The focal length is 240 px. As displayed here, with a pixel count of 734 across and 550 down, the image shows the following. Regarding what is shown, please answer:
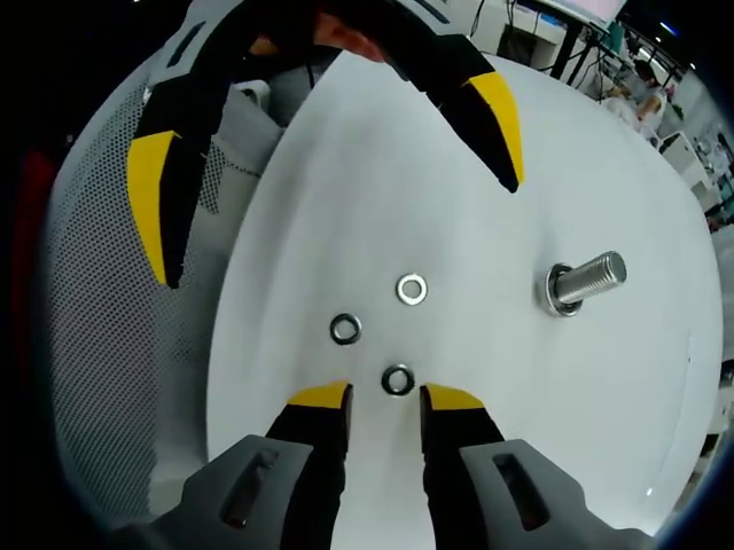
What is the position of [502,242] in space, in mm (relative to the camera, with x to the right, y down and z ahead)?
(87, -26, 149)

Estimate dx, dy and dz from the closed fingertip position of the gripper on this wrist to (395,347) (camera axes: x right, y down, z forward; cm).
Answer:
(0.7, -2.3, 1.1)

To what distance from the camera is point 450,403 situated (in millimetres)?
81

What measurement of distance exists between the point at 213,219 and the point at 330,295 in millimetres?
119

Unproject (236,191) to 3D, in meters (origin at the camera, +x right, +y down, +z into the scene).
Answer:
(-0.118, -0.075, 0.174)

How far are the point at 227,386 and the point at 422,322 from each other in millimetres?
138

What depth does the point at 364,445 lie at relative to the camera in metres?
0.121

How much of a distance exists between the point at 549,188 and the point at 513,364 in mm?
152

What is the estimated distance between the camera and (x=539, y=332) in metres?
0.132

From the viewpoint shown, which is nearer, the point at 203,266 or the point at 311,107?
the point at 203,266

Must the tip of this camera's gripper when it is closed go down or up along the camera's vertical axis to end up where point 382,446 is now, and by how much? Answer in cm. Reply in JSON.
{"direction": "down", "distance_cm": 3.7}

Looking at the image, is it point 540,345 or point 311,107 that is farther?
point 311,107

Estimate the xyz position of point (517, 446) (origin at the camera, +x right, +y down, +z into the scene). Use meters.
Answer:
(0.042, 0.049, 0.050)

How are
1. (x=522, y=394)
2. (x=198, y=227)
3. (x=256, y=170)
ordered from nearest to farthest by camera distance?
(x=522, y=394)
(x=198, y=227)
(x=256, y=170)

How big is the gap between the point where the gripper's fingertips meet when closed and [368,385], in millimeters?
10

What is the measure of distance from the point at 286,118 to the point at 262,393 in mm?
807

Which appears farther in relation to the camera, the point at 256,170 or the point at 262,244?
the point at 256,170

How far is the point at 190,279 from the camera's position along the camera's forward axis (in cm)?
15.0

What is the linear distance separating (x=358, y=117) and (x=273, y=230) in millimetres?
132

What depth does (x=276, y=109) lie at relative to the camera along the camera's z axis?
23.78 inches

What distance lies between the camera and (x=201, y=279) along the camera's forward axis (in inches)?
6.21

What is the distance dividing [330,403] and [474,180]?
174mm

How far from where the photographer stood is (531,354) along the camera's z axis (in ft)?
0.421

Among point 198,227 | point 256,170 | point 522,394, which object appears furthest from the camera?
point 256,170

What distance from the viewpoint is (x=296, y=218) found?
0.163 metres

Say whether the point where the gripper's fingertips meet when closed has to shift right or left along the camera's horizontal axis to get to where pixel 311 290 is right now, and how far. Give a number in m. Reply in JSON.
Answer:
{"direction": "left", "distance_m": 0.044}

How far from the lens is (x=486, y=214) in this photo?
0.155 m
